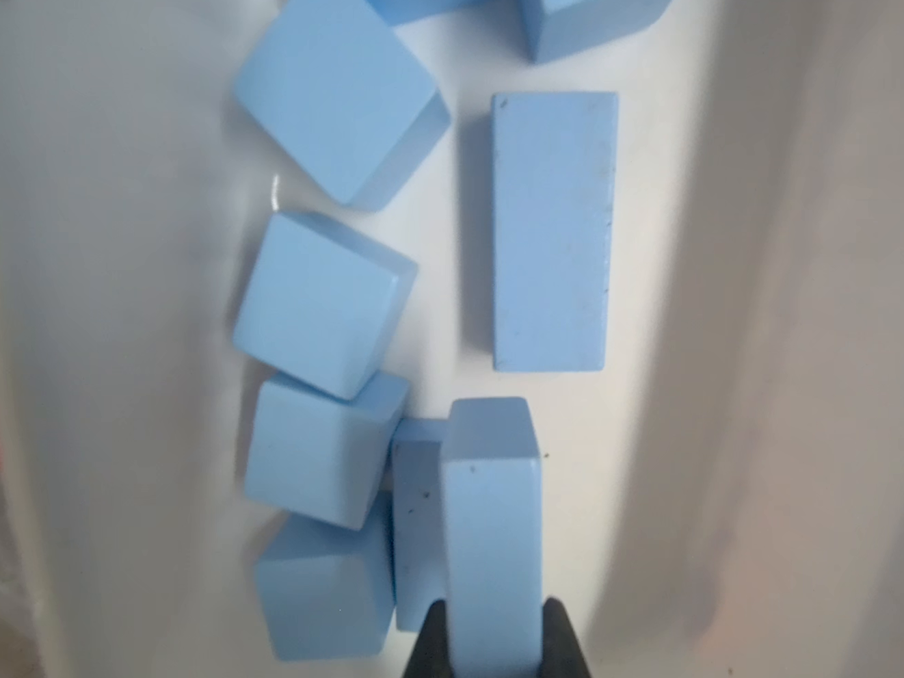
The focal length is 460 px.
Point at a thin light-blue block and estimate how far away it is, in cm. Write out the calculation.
Position in the image: (335, 85)
Edges: (283, 148), (396, 37)
Apparent span = √((396 - 283)² + (148 - 37)²) = 158 px
Actual span ≈ 2.9 cm
Depth = focal length × actual span / apparent span = 460 × 2.9 / 158 = 8.4 cm
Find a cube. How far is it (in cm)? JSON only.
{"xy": [330, 285], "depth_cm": 9.8}
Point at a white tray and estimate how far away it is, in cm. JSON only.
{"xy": [891, 109], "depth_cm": 9.8}
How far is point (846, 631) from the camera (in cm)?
9.8
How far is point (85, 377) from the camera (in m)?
0.077
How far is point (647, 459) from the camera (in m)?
0.140
